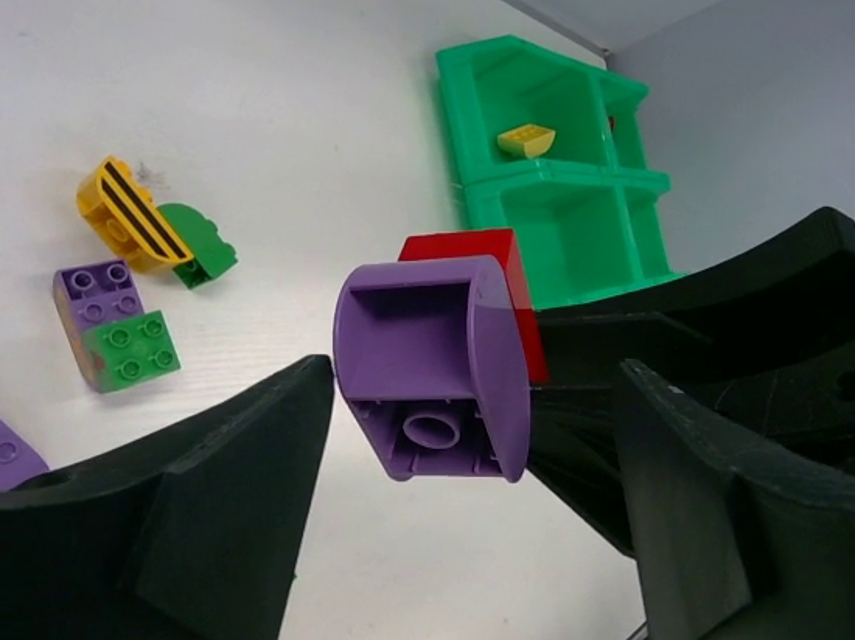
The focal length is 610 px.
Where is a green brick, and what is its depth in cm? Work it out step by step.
Location: (132, 353)
Opposite edges: (122, 320), (140, 382)
Size in the image = √((140 - 122)² + (382 - 320)²) = 65 px
Physical size ≈ 3.1 cm
Depth = focal length × physical size / size in the image = 610 × 3.1 / 65 = 29.1 cm
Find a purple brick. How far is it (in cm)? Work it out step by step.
Location: (95, 292)
Opposite edges: (87, 266), (105, 324)
Size in the image = √((105 - 87)² + (324 - 266)²) = 61 px
Physical size ≈ 3.0 cm
Depth = focal length × physical size / size in the image = 610 × 3.0 / 61 = 30.0 cm
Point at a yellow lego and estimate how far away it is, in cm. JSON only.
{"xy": [115, 205], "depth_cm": 29.7}
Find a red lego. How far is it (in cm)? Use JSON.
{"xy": [426, 244], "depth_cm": 16.3}
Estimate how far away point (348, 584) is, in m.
0.390
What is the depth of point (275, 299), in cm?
38.8
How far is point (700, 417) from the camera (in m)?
0.104
